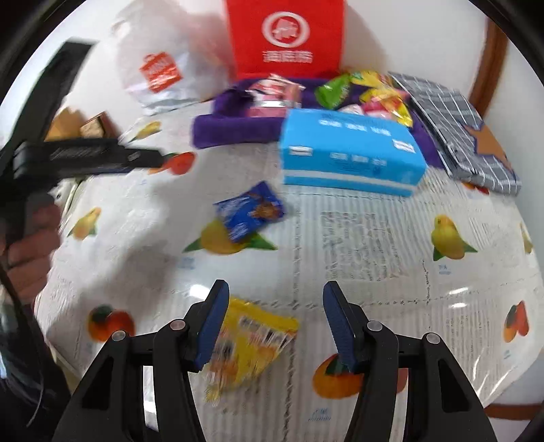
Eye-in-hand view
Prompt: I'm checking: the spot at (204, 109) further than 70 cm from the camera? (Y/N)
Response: N.

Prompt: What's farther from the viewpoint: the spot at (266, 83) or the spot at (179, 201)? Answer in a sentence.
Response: Seen from the camera, of the spot at (266, 83) and the spot at (179, 201) the further one is the spot at (266, 83).

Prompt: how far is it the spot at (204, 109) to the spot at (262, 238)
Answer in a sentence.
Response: Between the spot at (204, 109) and the spot at (262, 238), the distance is 34.2 cm.

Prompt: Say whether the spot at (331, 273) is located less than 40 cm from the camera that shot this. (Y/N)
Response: Y.

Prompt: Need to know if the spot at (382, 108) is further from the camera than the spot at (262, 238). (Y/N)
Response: Y.

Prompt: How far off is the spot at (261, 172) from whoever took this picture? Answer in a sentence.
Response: The range from the camera to the spot at (261, 172) is 24.6 cm.

